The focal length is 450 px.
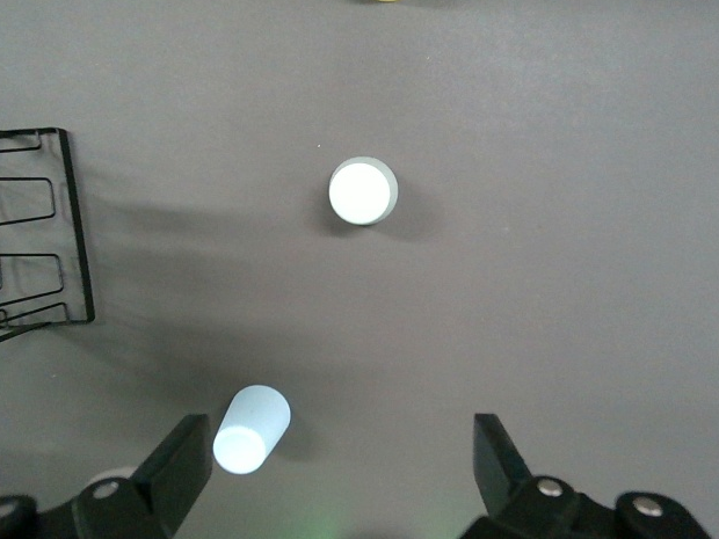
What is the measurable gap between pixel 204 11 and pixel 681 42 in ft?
1.632

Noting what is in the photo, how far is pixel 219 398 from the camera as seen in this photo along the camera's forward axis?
55.6 cm

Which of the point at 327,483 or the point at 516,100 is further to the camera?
the point at 327,483

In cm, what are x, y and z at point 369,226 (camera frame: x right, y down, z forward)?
(1.1, -4.8, 50.8)

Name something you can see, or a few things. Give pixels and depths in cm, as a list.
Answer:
- holder [36, 223]: 52.5 cm

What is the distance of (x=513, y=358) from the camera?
1.735ft

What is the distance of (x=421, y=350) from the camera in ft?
1.747

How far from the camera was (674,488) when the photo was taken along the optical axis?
0.550m

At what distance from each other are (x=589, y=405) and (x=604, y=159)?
0.289 meters

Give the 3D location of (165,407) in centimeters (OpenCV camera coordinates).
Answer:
(-24.4, 17.3, 56.2)

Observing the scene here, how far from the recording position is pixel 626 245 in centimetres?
49.8

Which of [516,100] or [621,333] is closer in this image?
[516,100]

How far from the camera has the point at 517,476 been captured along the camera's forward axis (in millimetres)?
112

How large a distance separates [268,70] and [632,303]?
484 millimetres

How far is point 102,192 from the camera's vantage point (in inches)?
20.28

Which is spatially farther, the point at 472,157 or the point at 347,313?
the point at 347,313

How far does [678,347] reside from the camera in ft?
1.695

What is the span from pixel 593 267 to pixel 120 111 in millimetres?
559
